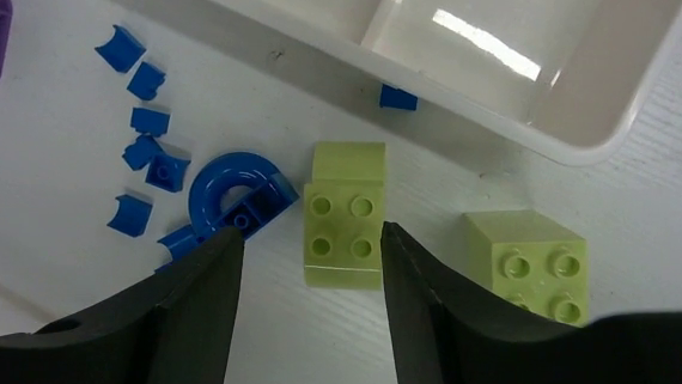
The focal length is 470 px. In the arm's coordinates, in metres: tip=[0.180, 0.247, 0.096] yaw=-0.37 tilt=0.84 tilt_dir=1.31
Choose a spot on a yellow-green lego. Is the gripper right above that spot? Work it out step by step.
Yellow-green lego: at (345, 193)
Where the gripper would land: (326, 218)
Gap right in the image: about 0.008 m
Gap up in the image: about 0.010 m
Image right, in the arm's axes = (cos(yaw), sin(yaw)) = (cos(-0.37), sin(-0.37)) = (0.932, -0.362)
Image up, in the arm's axes = (-sin(yaw), cos(yaw)) = (0.362, 0.932)
Move = gap right * image right + gap up * image up = 0.008 * (0.932, -0.362) + 0.010 * (0.362, 0.932) = (0.011, 0.006) m
New position = tip + move = (0.180, 0.247) + (0.011, 0.006) = (0.191, 0.253) m
Length of the move = sqrt(0.011^2 + 0.006^2) = 0.013 m
Lined up (within 0.02 m)? 0.013 < 0.02, so yes
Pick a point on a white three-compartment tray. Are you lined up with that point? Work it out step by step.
White three-compartment tray: at (523, 5)
Where the gripper would land: (326, 218)
Gap right in the image: about 0.083 m
Gap up in the image: about 0.088 m
Image right, in the arm's axes = (cos(yaw), sin(yaw)) = (cos(-0.37), sin(-0.37)) = (0.932, -0.362)
Image up, in the arm's axes = (-sin(yaw), cos(yaw)) = (0.362, 0.932)
Move = gap right * image right + gap up * image up = 0.083 * (0.932, -0.362) + 0.088 * (0.362, 0.932) = (0.109, 0.052) m
New position = tip + move = (0.180, 0.247) + (0.109, 0.052) = (0.289, 0.299) m
Length of the move = sqrt(0.109^2 + 0.052^2) = 0.121 m
Lined up (within 0.02 m)? 0.121 >= 0.02, so no
